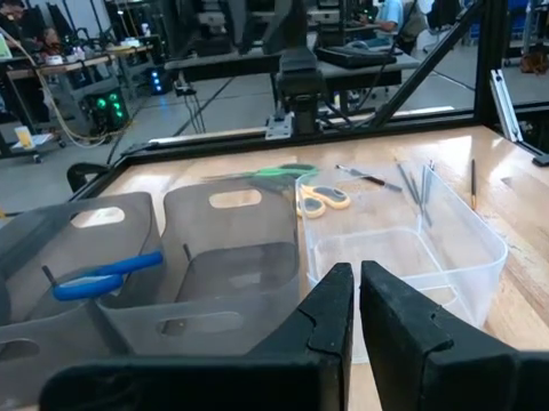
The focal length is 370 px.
Distance of the blue-handled scissors near [101, 280] from the lens? Answer in a sentence.
From where the picture was taken, the blue-handled scissors near [101, 280] is about 25.0 cm away.
Tell me how to nudge the arm so it's aiming right at the blue-handled scissors near [101, 280]. Answer in a sentence.
To aim the arm at the blue-handled scissors near [101, 280], jog it 15.8 cm to the left and 7.5 cm down.
